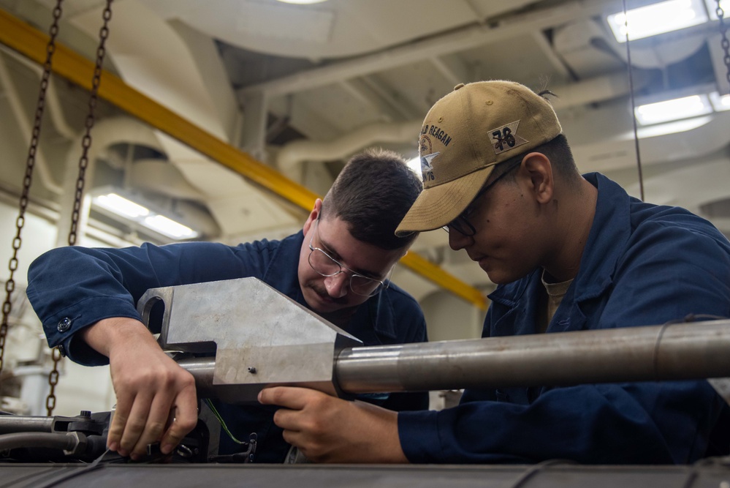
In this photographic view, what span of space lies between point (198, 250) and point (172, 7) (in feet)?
9.13

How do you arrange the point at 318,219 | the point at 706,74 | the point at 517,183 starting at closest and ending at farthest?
the point at 517,183 < the point at 318,219 < the point at 706,74

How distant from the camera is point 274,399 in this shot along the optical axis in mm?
932

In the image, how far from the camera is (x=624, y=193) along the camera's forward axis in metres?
1.23

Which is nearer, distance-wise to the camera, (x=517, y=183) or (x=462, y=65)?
(x=517, y=183)

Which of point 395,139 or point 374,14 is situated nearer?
point 374,14

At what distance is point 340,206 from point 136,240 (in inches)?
199

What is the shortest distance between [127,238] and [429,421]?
574 centimetres

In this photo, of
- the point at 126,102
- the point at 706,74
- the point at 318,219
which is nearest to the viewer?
the point at 318,219

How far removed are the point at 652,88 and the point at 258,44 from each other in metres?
2.78

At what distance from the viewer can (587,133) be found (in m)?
4.92

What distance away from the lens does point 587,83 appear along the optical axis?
4664 millimetres

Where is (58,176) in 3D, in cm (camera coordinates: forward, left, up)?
(559, 248, 54)

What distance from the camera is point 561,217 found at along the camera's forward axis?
125cm

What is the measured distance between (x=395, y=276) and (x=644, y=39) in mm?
3399

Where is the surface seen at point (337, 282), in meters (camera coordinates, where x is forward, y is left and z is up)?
(1.58, 0.06, -0.09)

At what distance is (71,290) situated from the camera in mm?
1170

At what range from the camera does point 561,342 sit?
745 millimetres

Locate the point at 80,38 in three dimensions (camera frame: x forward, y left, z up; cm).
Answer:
(505, 207, 150)

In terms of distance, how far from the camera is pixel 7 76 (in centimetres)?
498

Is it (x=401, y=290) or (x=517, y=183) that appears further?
(x=401, y=290)

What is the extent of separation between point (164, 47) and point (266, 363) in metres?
3.88

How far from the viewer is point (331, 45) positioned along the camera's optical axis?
4.23 metres
